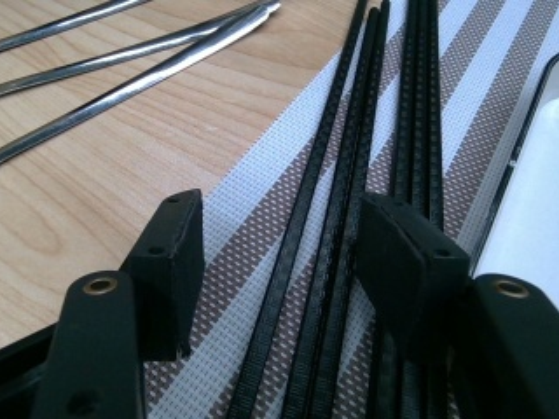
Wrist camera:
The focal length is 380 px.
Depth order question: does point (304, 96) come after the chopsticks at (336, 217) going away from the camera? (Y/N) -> Y
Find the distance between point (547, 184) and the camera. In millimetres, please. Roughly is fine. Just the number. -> 136
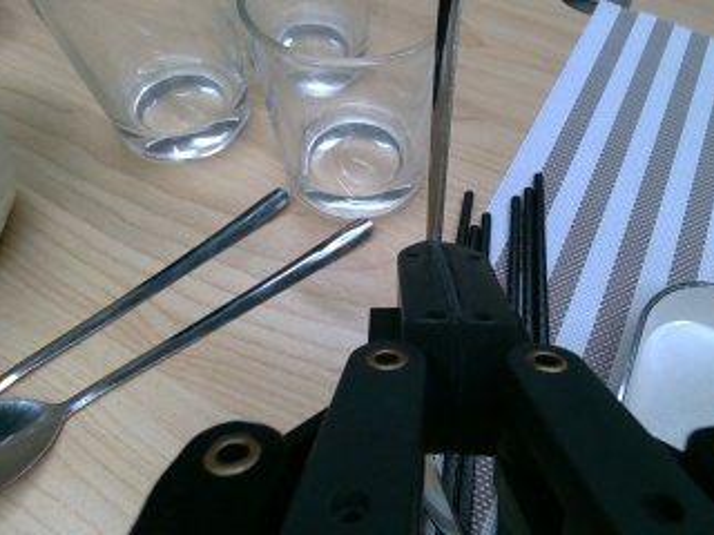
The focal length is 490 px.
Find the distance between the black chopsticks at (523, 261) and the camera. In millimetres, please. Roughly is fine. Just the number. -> 200
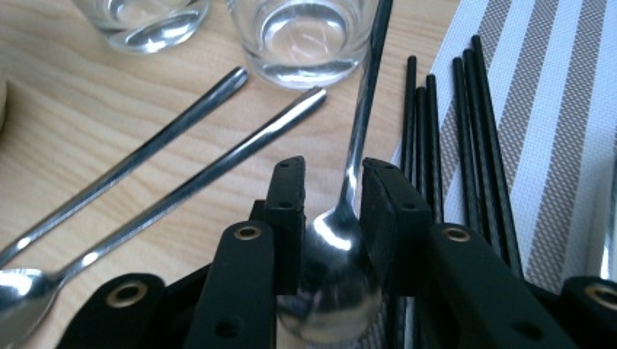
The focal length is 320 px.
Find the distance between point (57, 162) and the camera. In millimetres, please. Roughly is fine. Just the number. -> 144
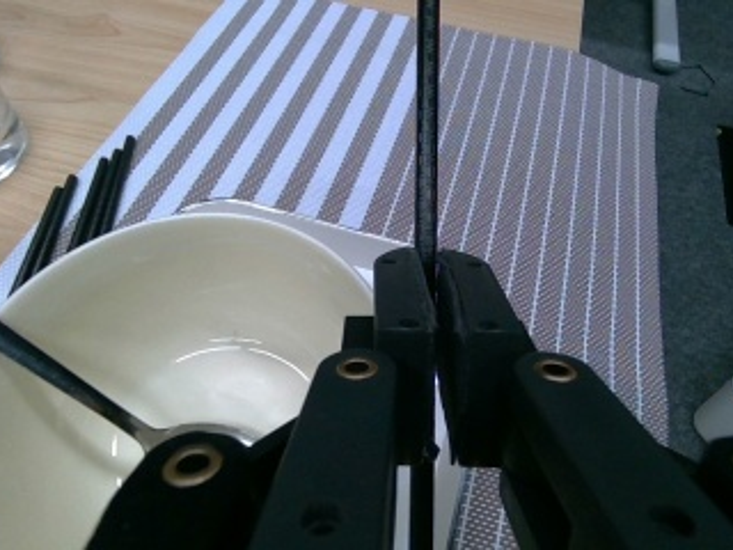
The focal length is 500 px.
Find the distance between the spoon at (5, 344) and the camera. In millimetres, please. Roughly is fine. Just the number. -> 142
